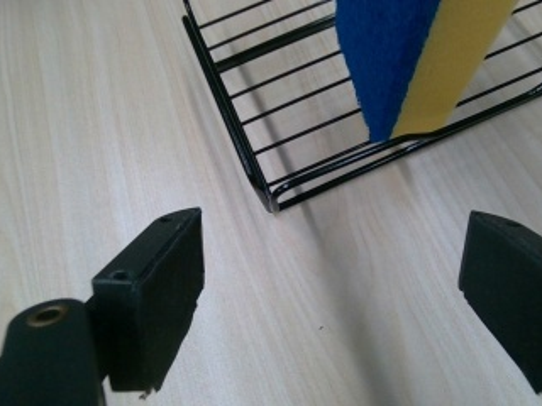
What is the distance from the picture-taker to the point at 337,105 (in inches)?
8.46

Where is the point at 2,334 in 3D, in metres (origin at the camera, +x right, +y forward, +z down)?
(-0.140, 0.201, 0.069)

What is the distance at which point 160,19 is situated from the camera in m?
0.265

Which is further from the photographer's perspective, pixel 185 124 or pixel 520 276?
pixel 185 124

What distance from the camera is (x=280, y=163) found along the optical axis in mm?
208

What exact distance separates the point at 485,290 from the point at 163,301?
75 millimetres

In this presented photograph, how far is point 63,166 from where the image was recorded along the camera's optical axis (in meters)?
0.234

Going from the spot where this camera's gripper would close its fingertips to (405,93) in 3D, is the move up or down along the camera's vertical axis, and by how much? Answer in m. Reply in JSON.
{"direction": "up", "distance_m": 0.046}

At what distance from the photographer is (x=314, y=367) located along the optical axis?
0.553 ft

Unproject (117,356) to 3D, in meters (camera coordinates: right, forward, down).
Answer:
(-0.028, 0.070, 0.028)

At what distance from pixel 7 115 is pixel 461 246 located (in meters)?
0.292

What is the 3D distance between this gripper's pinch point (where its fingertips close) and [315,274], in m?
0.078

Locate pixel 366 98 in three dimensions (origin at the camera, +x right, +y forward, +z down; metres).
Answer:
(0.041, 0.155, -0.045)

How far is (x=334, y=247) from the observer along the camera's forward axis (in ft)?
0.611

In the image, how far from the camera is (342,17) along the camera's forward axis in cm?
16.9

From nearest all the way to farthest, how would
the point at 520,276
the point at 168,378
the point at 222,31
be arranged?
1. the point at 520,276
2. the point at 168,378
3. the point at 222,31

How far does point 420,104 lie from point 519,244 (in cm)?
7.8

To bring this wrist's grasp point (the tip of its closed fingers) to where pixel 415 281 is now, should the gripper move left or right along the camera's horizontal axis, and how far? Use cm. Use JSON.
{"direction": "right", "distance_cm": 5.4}

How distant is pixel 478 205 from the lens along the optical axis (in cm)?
18.0

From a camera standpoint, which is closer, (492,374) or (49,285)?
(492,374)

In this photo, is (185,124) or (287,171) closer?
(287,171)

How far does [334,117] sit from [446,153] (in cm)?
6.5

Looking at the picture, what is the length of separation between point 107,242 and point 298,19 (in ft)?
0.603

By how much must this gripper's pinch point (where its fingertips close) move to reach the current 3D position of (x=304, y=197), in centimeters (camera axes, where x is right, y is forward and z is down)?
(0.1, 8.6, -1.0)

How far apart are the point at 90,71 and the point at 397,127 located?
21.4 centimetres

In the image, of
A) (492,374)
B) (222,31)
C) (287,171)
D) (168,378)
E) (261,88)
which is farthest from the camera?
(222,31)

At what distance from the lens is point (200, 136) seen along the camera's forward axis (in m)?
0.224
